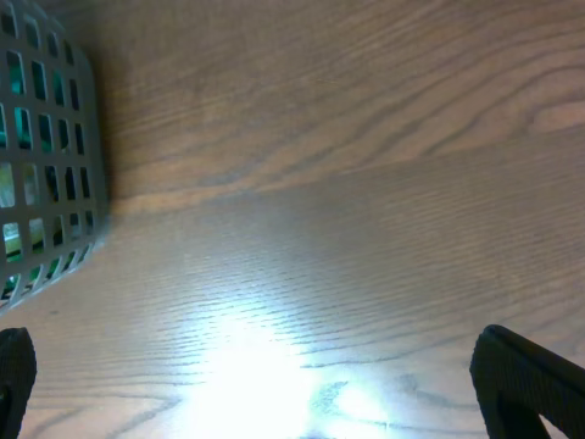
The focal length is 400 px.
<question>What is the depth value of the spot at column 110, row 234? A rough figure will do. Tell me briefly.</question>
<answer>It's roughly 14 inches from the lens.</answer>
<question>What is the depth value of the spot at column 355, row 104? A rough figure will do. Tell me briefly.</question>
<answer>It's roughly 13 inches from the lens.</answer>
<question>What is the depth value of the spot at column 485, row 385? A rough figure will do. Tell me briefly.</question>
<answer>It's roughly 4 inches from the lens.</answer>
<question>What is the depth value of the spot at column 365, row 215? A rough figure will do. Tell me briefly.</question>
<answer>It's roughly 13 inches from the lens.</answer>
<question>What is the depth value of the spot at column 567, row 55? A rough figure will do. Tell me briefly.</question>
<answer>It's roughly 12 inches from the lens.</answer>
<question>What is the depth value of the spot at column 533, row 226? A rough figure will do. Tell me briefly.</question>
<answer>It's roughly 13 inches from the lens.</answer>
